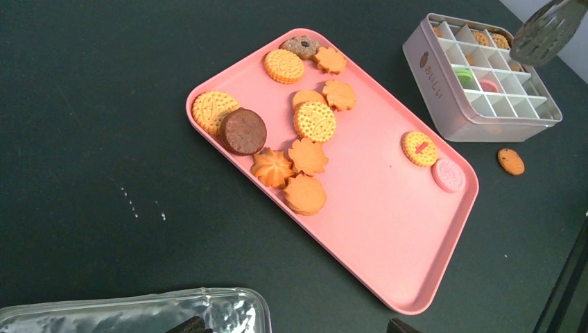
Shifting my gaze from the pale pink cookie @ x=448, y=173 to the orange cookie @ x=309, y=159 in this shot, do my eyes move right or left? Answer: left
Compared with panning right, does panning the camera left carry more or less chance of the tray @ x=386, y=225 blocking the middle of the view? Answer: less
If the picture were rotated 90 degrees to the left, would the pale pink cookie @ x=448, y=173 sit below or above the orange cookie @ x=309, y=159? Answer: above
